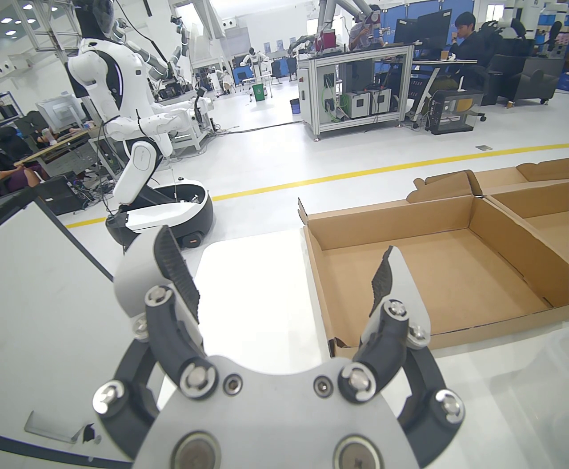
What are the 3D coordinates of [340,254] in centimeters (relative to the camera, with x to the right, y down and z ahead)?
(11.9, 3.2, 40.0)

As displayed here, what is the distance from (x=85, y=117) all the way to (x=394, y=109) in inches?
184.43

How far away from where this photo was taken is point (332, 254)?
0.403 m

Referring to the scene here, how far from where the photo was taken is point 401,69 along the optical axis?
2.546 metres

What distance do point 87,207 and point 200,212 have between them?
2.084 meters

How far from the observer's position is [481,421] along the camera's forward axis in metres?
0.190

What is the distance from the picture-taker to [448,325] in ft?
0.879

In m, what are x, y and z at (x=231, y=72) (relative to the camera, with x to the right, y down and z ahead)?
(-1.447, -5.248, 6.538)

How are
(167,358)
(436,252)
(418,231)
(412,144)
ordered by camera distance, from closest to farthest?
(167,358), (436,252), (418,231), (412,144)

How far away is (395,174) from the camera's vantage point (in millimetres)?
1919

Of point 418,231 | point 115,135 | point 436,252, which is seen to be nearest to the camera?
point 436,252

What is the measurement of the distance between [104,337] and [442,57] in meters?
3.562

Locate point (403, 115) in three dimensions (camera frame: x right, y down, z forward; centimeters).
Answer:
(167.8, -162.6, 273.6)

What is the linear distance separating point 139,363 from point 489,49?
12.935 feet

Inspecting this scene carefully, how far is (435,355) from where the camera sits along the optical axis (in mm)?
247

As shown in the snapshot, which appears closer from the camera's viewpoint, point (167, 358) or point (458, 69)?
point (167, 358)

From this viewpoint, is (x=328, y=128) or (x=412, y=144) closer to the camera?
(x=412, y=144)

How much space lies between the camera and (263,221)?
174.9cm

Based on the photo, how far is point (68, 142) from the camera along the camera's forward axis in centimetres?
281.8

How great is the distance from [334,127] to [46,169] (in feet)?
12.235

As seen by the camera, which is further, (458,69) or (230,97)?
(230,97)

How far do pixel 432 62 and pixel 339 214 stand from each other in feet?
9.693

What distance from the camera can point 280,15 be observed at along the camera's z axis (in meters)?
5.174
